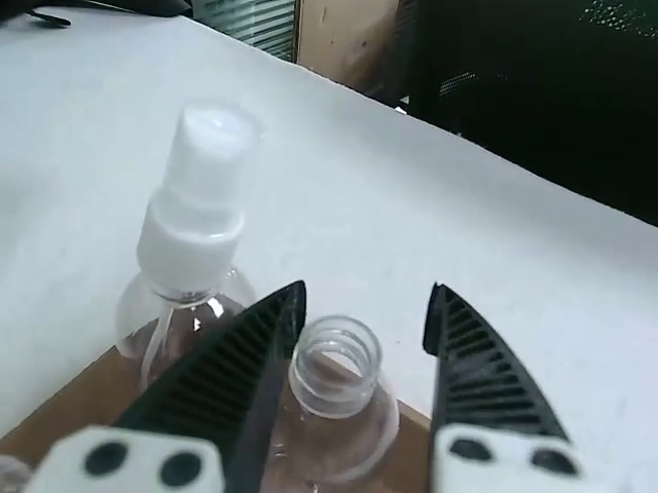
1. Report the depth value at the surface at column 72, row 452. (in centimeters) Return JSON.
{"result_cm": 7.4}
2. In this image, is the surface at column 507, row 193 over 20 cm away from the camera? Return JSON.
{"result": true}
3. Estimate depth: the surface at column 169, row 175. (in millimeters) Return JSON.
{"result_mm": 106}
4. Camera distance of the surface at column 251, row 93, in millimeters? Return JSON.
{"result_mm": 377}
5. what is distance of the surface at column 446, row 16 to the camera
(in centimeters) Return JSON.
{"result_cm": 43.8}
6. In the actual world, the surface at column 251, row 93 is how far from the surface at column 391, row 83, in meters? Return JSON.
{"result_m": 0.800}
